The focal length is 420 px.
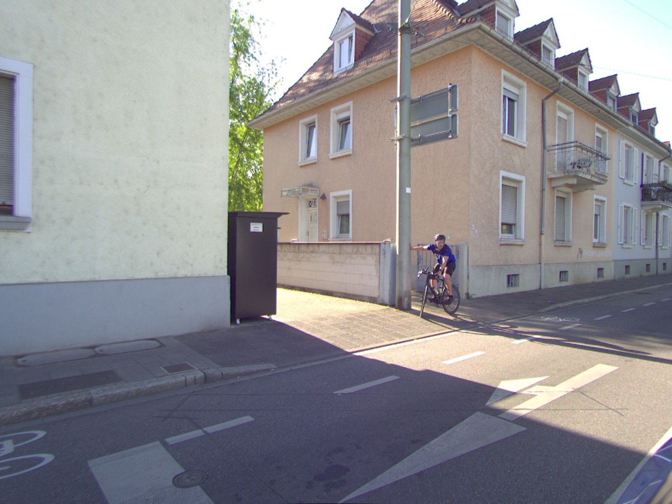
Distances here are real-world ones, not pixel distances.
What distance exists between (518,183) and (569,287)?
4.06 meters

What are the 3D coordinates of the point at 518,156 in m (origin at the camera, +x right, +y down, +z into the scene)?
(6.08, -3.06, 13.95)

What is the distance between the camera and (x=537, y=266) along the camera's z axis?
14.9m

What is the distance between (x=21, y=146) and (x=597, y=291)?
51.8 feet

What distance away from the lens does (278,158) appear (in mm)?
19896

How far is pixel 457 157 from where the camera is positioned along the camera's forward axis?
12486 millimetres

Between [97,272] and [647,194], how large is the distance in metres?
27.7

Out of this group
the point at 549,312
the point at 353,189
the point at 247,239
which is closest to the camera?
the point at 247,239

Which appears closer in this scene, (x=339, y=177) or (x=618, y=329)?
(x=618, y=329)

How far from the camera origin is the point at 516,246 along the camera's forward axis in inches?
550

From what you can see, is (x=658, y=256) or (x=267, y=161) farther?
(x=658, y=256)

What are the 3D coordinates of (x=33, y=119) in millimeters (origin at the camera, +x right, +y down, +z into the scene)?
(-3951, -1659, 5385)

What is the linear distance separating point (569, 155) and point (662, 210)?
13750 mm

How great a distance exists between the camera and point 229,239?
763 centimetres

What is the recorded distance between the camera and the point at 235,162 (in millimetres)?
29771

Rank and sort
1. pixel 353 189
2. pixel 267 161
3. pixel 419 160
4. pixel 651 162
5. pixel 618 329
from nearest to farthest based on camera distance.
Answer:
pixel 618 329 < pixel 419 160 < pixel 353 189 < pixel 267 161 < pixel 651 162

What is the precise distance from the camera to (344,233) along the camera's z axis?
16714mm

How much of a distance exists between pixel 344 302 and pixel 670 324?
268 inches

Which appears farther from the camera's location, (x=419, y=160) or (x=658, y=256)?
(x=658, y=256)

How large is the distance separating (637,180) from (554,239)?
1068cm

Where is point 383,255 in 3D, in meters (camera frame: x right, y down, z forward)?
(1.14, 0.07, 10.06)

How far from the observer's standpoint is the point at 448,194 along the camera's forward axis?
12720 millimetres

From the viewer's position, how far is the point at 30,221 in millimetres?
5296
